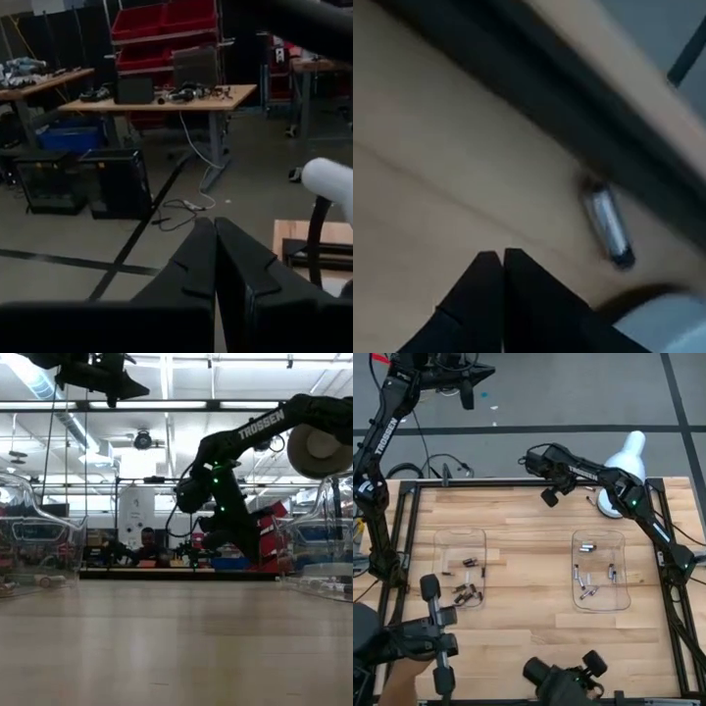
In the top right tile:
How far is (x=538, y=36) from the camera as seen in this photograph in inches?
4.99

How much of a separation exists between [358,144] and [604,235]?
0.106m

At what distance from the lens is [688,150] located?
183 millimetres

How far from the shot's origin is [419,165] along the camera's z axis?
134 mm

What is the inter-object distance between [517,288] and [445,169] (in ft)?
0.216

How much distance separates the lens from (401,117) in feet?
0.411

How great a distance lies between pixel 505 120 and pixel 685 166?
0.075 metres

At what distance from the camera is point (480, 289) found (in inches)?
3.18

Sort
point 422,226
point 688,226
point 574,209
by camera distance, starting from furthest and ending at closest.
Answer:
point 688,226 > point 574,209 > point 422,226

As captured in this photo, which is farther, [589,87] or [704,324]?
[704,324]

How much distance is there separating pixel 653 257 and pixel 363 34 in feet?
0.525

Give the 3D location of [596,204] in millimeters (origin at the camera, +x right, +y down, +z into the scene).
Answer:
(24, 11, 179)

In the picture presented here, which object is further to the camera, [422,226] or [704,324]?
[704,324]

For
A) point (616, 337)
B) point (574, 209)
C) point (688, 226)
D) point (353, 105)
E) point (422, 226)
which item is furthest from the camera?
point (688, 226)

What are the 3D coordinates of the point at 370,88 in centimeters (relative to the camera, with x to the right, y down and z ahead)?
(-4.3, -2.4, 11.7)

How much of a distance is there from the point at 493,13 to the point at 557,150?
5.9 cm

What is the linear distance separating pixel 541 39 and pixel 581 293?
11.2cm

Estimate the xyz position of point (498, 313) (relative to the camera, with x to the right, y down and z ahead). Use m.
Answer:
(-0.005, 0.022, 0.072)

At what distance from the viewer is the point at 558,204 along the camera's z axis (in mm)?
172

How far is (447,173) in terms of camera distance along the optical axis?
5.51 inches

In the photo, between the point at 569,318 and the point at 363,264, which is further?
the point at 363,264

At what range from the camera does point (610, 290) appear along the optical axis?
0.206 m

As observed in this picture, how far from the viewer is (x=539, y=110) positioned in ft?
0.476
